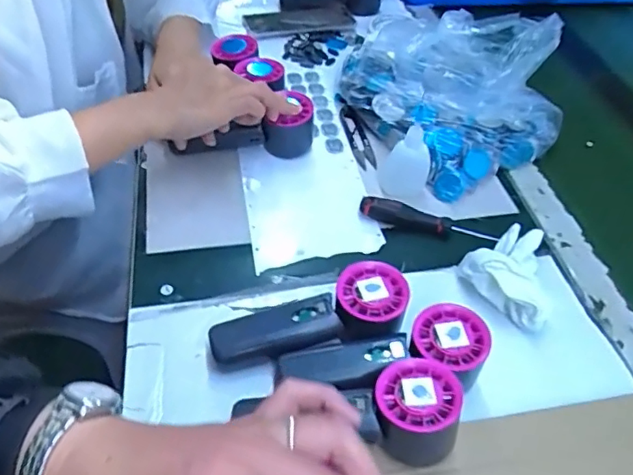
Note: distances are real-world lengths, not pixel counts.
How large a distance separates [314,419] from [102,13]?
0.520m

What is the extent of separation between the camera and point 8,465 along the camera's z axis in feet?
0.886

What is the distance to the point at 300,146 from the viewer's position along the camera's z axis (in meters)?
0.628

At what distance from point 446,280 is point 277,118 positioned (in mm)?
236

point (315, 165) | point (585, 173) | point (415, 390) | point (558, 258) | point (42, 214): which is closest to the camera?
point (415, 390)

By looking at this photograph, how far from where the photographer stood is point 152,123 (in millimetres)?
538

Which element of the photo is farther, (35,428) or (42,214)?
(42,214)

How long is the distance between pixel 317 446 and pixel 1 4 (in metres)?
0.409

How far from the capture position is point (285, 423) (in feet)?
0.906

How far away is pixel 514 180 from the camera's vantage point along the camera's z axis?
61.7 cm

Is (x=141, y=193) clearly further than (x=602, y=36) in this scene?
No

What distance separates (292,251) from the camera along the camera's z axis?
52.9 centimetres

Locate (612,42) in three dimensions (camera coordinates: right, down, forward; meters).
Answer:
(0.529, -0.348, 0.981)

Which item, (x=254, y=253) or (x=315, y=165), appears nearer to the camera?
(x=254, y=253)

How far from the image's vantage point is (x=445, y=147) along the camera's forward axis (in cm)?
58.9

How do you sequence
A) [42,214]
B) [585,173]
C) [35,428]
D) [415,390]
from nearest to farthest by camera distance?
[35,428] → [415,390] → [42,214] → [585,173]

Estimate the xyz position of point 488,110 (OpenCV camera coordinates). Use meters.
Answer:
(0.187, -0.138, 0.598)

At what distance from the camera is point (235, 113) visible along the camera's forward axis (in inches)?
20.17

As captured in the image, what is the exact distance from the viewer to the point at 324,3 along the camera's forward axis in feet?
2.807

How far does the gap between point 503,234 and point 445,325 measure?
161 mm

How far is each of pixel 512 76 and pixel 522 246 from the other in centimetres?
21.9

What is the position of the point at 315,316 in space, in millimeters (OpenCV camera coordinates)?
(-1, 62, 430)

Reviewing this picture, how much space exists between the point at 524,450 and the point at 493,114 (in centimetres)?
35.3
